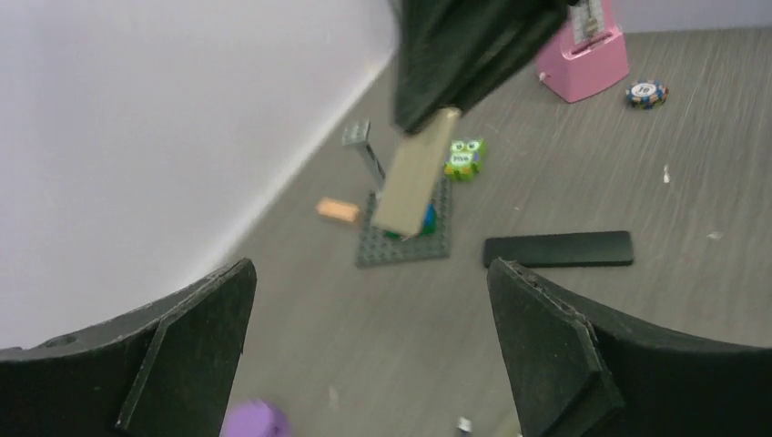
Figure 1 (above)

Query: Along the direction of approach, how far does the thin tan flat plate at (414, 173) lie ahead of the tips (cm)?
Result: about 3.9 cm
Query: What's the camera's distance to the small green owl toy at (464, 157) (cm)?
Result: about 55.4 cm
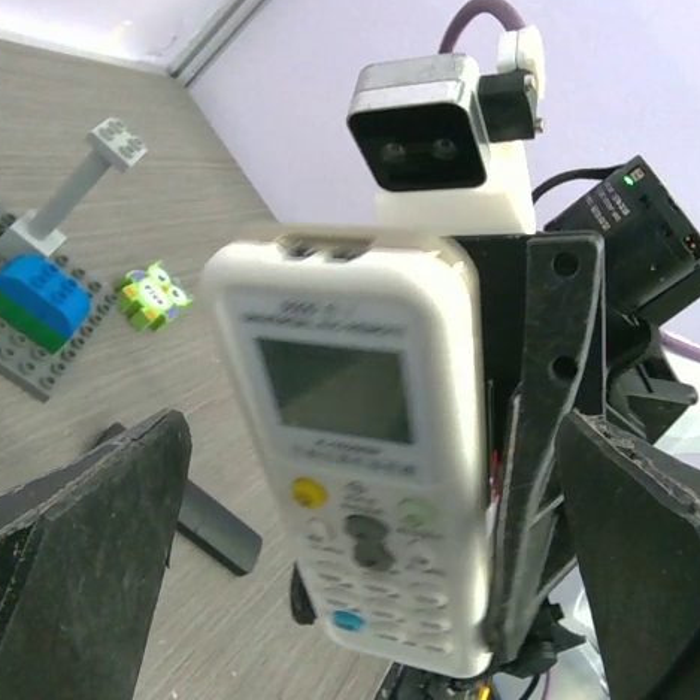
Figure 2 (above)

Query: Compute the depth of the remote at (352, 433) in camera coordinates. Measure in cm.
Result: about 12.4 cm
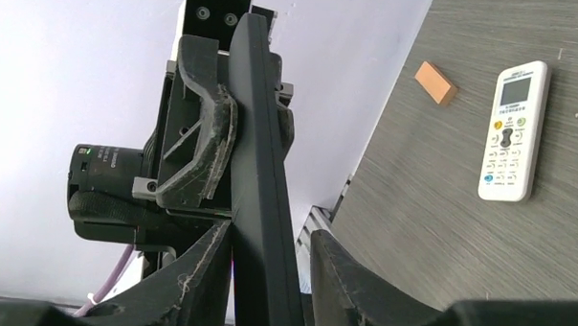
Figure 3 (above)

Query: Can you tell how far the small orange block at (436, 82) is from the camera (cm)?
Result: about 51.1 cm
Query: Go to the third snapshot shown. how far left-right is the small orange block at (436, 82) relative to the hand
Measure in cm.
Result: right: 19.7 cm
